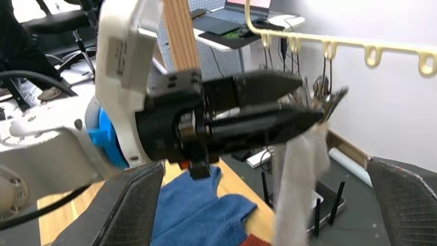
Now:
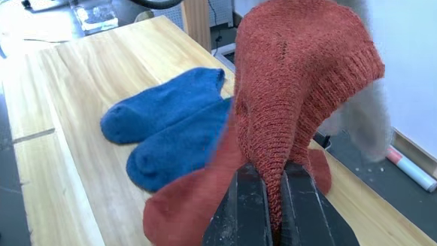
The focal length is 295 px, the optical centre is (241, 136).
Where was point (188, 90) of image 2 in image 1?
[189, 189]
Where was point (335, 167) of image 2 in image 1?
out of view
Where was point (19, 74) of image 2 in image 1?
hidden
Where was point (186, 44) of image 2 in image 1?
hidden
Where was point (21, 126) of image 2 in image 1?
[48, 232]
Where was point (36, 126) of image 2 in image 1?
[60, 231]
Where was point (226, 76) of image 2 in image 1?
[222, 172]
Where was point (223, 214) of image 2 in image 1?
on the gripper
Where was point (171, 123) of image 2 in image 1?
[173, 225]
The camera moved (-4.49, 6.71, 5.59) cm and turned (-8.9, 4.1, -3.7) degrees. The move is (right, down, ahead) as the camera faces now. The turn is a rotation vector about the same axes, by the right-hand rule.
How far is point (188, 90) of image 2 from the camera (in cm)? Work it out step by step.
Match in image 1: (189, 189)
Lens distortion: small
Corrected for the turn = (189, 189) rotated by (8.9, -4.1, 3.7) degrees = (166, 139)
Disparity in y = 139 − 90 = 49 px
Pixels from centre = 139 − 136 = 3 px
Depth = (focal length × move down − pixels from centre × move ahead) ÷ disparity = (295 × 6.71 − 3 × 5.59) ÷ 49 = (1979.45 − 16.77) ÷ 49 = 1962.68 ÷ 49 = 40.1 cm
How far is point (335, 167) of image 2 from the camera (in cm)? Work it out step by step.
Match in image 1: out of view, so can't triangulate
Estimated depth ≈ 31.4 cm
